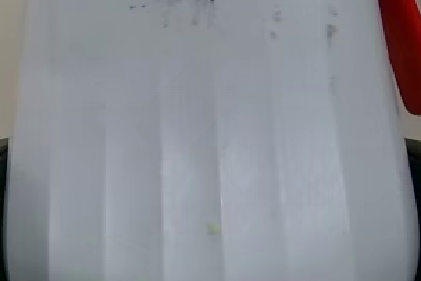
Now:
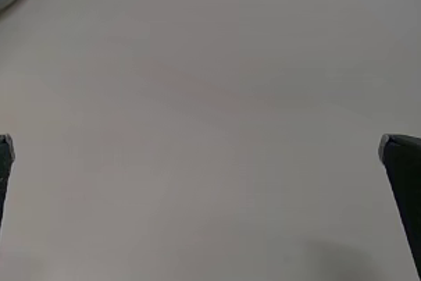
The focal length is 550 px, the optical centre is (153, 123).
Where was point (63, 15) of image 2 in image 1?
hidden
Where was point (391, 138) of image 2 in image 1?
on the gripper
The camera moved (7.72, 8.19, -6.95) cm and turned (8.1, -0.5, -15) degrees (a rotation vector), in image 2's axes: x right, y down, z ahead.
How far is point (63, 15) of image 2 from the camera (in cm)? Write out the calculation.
Same point in image 1: hidden, so can't triangulate
Estimated depth ≈ 19.1 cm
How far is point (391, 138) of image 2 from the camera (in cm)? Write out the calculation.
Same point in image 1: it moves with the camera, so can't triangulate
Estimated depth ≈ 9.6 cm
